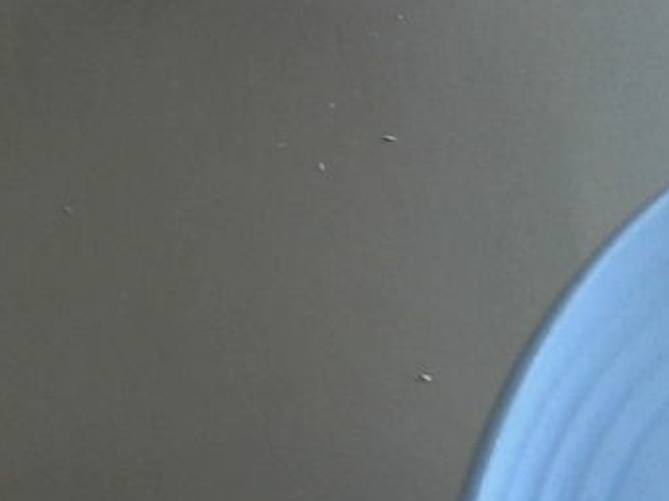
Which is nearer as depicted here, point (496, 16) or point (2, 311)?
point (2, 311)

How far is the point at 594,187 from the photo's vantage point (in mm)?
345

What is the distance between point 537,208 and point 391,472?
0.363 feet

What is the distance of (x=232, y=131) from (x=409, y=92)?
66mm

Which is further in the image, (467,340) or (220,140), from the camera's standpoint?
(467,340)

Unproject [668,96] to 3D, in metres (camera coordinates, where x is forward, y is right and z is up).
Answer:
(0.358, 0.134, 0.062)

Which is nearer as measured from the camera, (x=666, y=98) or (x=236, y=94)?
(x=236, y=94)

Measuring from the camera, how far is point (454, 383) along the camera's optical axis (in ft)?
1.057

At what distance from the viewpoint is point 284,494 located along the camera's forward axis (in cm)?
30.1

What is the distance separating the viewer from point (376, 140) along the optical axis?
1.038ft

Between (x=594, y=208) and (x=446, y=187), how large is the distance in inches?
2.48

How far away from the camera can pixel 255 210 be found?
30.1 centimetres

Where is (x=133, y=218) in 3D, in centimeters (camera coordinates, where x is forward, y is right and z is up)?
(28.8, -6.4, 1.0)

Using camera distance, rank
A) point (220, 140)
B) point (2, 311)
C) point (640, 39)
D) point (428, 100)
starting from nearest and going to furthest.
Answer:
point (2, 311)
point (220, 140)
point (428, 100)
point (640, 39)

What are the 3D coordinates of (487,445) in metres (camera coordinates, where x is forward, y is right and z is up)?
(0.170, 0.029, -0.037)

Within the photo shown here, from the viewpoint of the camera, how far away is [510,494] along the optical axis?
0.575 ft

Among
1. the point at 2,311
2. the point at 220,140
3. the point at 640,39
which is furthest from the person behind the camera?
the point at 640,39

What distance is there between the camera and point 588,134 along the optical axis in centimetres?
34.5

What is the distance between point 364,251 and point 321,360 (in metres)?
0.040

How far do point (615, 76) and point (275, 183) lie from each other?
14.5cm

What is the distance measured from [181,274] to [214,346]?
0.026m

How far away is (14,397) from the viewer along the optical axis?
27.5cm

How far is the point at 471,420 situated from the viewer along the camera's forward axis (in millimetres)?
324
